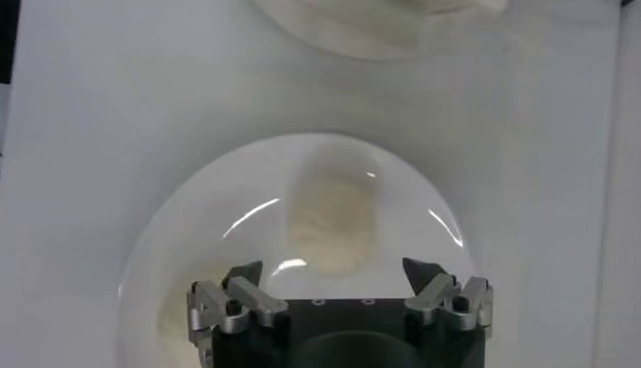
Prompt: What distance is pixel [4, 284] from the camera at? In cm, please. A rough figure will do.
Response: 26 cm

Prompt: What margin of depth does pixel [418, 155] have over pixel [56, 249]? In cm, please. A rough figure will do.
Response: 7 cm

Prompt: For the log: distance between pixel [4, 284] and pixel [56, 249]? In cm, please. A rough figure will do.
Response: 4 cm

